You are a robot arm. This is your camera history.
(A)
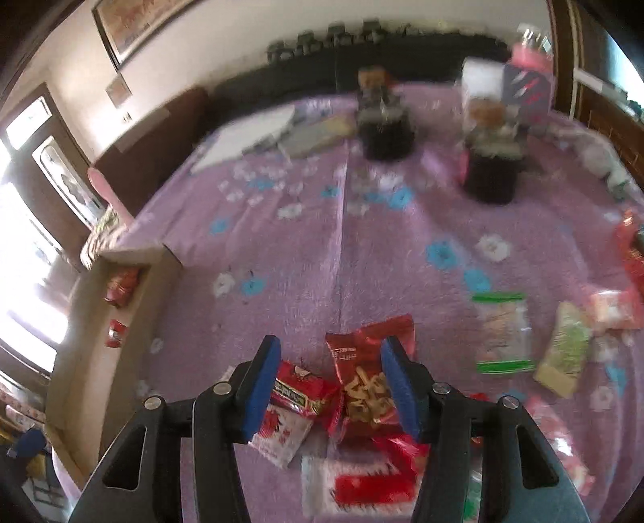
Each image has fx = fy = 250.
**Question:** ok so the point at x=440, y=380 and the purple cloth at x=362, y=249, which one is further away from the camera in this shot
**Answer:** the purple cloth at x=362, y=249

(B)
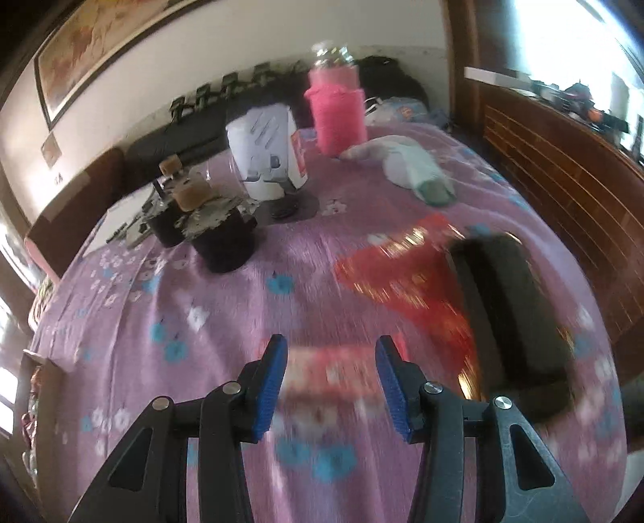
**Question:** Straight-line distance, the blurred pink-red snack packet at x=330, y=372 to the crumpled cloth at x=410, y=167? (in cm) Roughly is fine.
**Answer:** approx. 19 cm

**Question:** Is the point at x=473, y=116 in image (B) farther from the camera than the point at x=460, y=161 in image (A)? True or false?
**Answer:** true

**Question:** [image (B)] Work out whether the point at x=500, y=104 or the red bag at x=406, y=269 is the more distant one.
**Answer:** the point at x=500, y=104

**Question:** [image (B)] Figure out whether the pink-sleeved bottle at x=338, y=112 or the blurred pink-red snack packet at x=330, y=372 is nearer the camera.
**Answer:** the blurred pink-red snack packet

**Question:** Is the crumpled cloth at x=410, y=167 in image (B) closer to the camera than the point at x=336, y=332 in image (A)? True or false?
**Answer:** false

